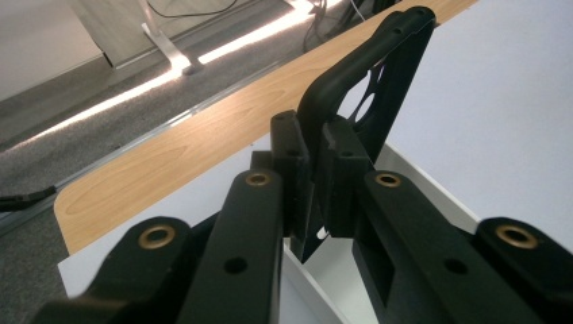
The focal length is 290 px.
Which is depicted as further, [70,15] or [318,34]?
[318,34]

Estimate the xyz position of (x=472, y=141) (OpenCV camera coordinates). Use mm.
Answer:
(194, -22, 304)

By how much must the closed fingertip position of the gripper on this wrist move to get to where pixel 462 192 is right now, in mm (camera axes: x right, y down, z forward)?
(159, 33, 164)

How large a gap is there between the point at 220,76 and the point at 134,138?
0.48 metres

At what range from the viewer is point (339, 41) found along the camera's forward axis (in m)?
0.45

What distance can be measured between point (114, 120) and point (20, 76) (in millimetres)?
443

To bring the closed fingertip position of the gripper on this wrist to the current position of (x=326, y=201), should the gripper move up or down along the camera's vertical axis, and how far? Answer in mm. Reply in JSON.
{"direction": "down", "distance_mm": 17}

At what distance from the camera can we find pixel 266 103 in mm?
377

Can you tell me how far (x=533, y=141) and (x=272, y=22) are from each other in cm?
157.4

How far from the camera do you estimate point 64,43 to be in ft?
4.20

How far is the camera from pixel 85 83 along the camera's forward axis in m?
1.40

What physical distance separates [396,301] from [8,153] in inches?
63.11

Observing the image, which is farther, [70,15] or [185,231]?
[70,15]

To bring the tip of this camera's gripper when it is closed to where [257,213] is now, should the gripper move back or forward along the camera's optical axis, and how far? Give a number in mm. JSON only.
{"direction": "back", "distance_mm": 38}

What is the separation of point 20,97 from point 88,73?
0.30 meters

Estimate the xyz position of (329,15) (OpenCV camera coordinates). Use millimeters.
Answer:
(238, -822, 1634)

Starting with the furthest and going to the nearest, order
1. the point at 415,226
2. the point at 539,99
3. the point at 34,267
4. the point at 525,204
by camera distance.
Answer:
the point at 34,267, the point at 539,99, the point at 525,204, the point at 415,226

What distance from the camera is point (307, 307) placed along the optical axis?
0.728 ft

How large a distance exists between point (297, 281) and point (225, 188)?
12.8cm

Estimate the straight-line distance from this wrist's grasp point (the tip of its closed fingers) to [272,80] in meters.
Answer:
0.31

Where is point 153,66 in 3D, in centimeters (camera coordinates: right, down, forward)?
(-66.3, -47.6, 145.4)

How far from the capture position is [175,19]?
5.517ft

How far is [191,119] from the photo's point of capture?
14.49 inches

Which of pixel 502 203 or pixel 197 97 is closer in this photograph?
pixel 502 203

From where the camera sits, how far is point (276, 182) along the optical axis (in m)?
0.08

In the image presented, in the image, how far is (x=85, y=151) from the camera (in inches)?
46.37

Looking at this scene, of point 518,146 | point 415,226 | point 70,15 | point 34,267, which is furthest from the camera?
point 70,15
